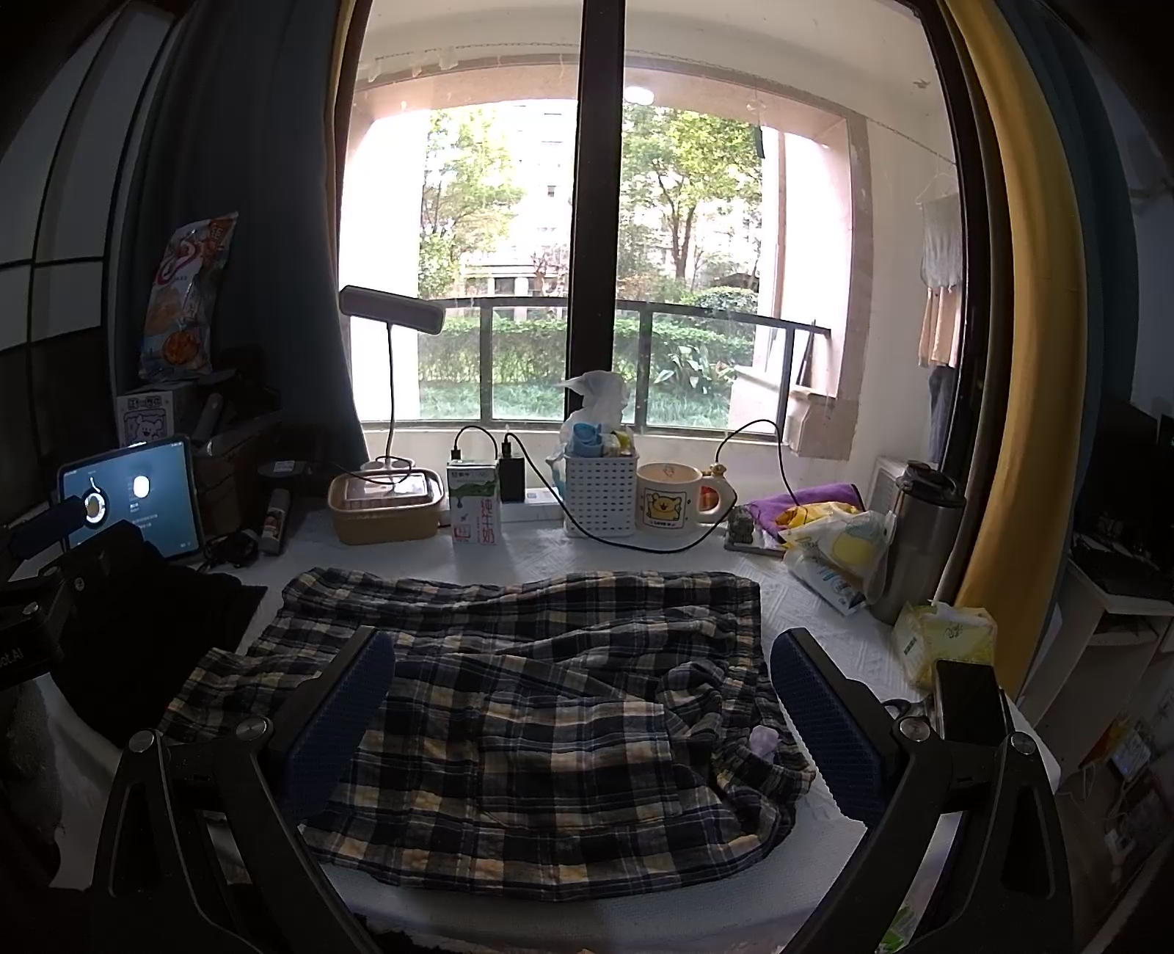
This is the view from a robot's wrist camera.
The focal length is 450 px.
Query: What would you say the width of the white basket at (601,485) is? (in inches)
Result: 3.6 inches
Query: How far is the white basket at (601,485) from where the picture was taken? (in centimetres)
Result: 58.9 centimetres
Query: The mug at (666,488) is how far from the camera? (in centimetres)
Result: 59.5 centimetres
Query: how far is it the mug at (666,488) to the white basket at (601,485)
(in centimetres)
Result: 8.8 centimetres
